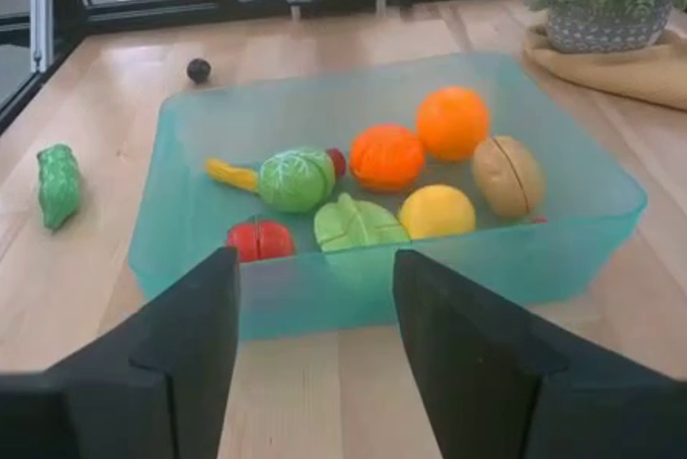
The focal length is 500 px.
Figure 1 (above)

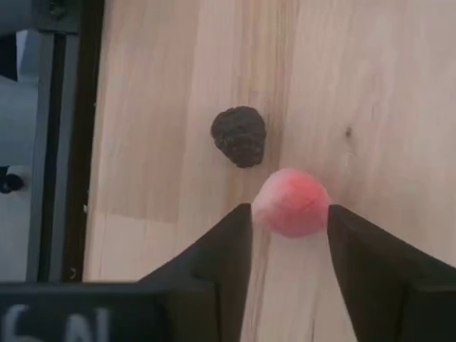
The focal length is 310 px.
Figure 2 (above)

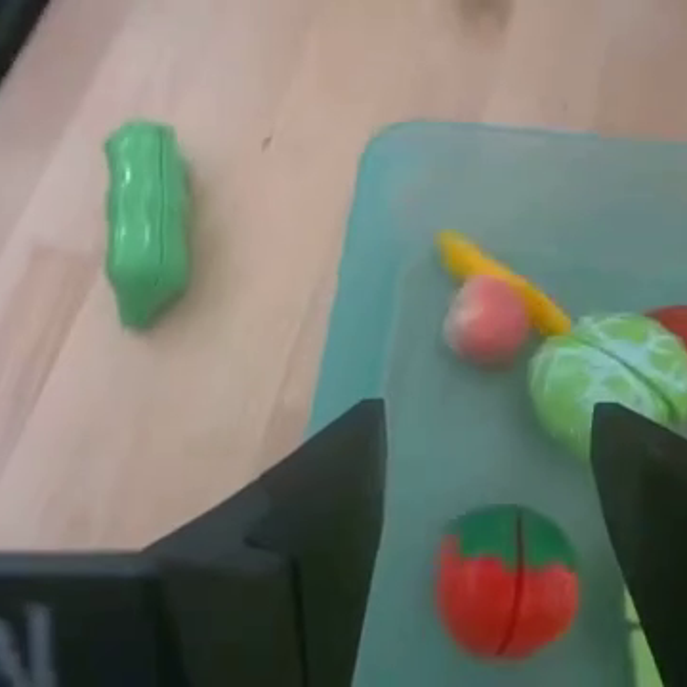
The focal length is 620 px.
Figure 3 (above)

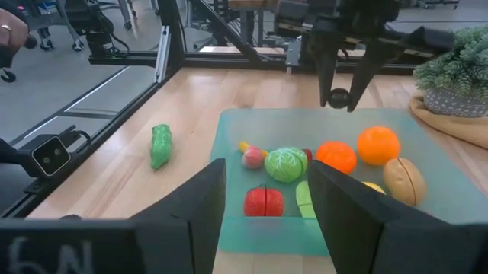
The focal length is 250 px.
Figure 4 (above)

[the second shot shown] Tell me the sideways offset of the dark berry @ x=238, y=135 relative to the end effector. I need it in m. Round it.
Approximately 0.02 m to the left.
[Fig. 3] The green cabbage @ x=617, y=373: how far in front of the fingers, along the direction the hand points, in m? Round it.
Looks like 0.08 m.
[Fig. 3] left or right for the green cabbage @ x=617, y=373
The green cabbage @ x=617, y=373? right.
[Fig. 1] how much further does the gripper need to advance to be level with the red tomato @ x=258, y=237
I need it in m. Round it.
Approximately 0.16 m.
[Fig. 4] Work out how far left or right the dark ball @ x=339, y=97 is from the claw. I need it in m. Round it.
0.10 m to the right.
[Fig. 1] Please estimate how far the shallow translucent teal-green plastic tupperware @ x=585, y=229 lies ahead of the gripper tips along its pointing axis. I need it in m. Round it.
0.11 m along the approach axis.
